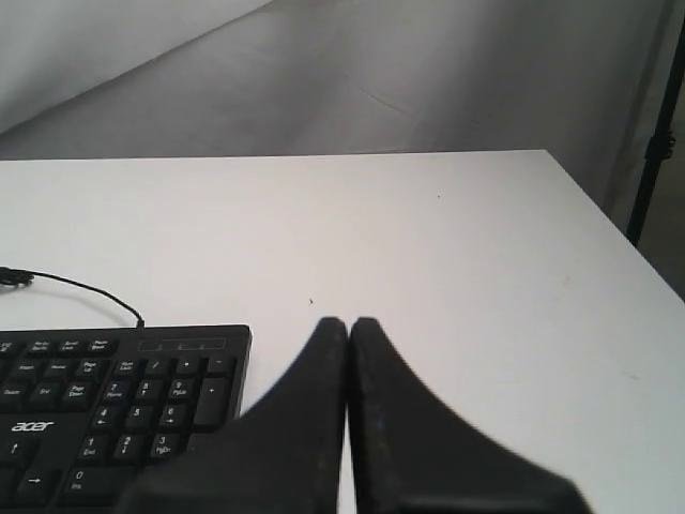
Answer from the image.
Give me the direct distance from the surface at column 571, row 314 to the surface at column 329, row 129. Tell me briefly. It's about 23.4 inches.
Along the viewing direction, how far away is the surface at column 92, row 395? Tell me briefly. Close to 12.6 inches.
Looking at this photo, what's the depth of the surface at column 101, row 361? Tell me briefly. 13.4 inches from the camera.
Roughly how far is the surface at column 92, row 395 from the surface at column 500, row 394 in the actual scene? Tell me briefly. Estimated: 10.1 inches.
